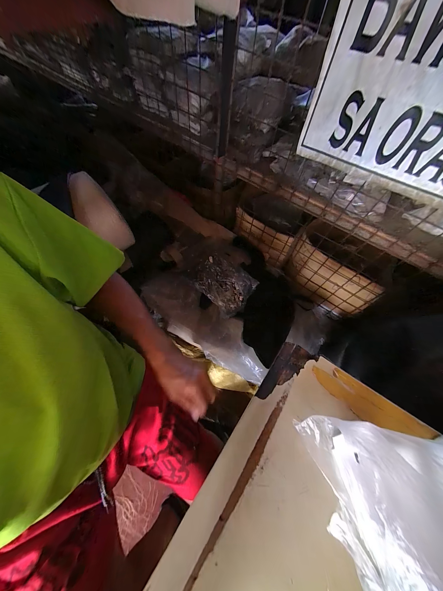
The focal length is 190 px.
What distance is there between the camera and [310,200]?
0.61 meters

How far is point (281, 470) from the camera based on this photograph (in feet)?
0.84

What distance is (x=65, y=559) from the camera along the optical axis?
1.013ft

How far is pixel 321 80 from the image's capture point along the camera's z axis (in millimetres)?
404

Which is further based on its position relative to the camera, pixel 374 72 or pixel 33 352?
pixel 374 72

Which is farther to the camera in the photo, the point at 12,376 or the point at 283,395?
the point at 283,395

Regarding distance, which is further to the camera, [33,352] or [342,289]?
[342,289]

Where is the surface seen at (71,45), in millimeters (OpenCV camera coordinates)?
(-607, -1011, 773)

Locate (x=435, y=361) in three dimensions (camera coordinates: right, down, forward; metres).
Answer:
(0.453, 0.138, 0.404)

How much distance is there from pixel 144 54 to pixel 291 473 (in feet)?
4.19

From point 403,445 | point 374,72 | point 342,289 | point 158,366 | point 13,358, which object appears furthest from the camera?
point 342,289

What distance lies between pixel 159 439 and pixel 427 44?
33.35 inches

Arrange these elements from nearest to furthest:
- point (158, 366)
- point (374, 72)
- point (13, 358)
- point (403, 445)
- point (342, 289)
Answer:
1. point (13, 358)
2. point (403, 445)
3. point (158, 366)
4. point (374, 72)
5. point (342, 289)

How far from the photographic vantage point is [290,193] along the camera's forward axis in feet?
2.09

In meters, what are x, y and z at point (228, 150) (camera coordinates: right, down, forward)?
(0.028, -0.549, 0.725)

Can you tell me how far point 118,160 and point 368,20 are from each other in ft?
3.92

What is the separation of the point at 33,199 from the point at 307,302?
0.94 m

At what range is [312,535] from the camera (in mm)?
232

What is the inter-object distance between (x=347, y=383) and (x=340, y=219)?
509 mm

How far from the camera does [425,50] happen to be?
1.042ft

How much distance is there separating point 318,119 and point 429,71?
0.18 metres

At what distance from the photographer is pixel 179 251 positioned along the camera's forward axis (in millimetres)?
856

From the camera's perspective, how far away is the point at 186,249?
0.86 metres
